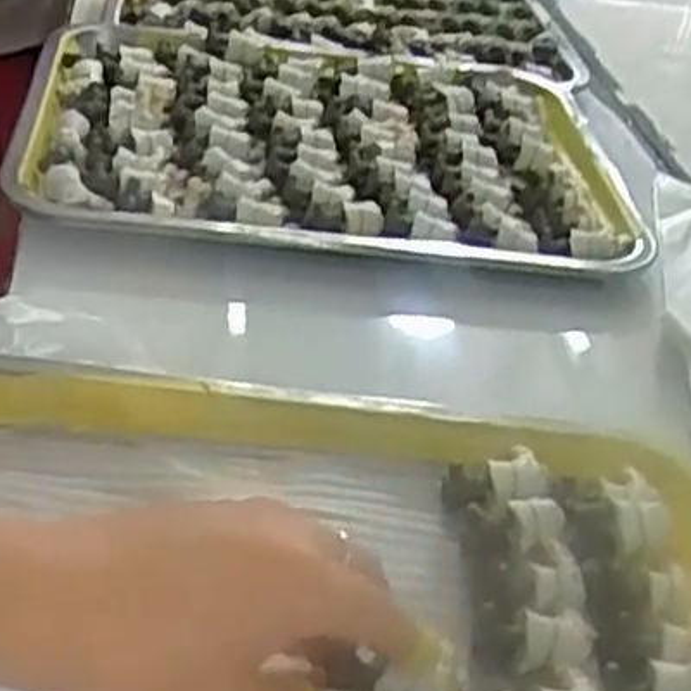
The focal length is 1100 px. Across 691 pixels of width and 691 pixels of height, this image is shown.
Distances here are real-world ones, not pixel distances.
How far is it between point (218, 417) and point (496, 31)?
0.523m

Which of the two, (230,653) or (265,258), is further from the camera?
(265,258)

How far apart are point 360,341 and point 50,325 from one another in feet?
0.556

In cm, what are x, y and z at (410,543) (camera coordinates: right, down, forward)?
(2.5, 7.6, 42.1)

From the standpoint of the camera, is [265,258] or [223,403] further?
[265,258]

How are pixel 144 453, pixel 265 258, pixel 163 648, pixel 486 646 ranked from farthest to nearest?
pixel 265 258
pixel 144 453
pixel 486 646
pixel 163 648

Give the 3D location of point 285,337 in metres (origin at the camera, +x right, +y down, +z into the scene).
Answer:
(-0.031, -0.004, 0.575)

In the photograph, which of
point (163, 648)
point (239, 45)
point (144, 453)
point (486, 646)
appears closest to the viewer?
point (163, 648)

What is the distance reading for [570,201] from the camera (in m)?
0.641

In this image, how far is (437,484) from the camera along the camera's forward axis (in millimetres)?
437

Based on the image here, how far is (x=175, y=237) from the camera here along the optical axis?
0.553 metres

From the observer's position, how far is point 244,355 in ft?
1.898

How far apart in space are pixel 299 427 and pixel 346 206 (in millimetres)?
176

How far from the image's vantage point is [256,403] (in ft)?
1.472

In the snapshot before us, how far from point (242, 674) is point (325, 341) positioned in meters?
0.292

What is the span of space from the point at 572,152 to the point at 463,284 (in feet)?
0.531

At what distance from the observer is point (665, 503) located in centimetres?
43.4

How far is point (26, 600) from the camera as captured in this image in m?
0.282

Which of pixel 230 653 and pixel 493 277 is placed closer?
pixel 230 653

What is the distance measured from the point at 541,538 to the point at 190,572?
16.8cm

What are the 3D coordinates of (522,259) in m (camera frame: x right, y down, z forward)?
(0.091, -0.044, 0.579)

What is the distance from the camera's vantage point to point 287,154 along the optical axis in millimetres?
630

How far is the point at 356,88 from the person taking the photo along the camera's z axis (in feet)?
2.278
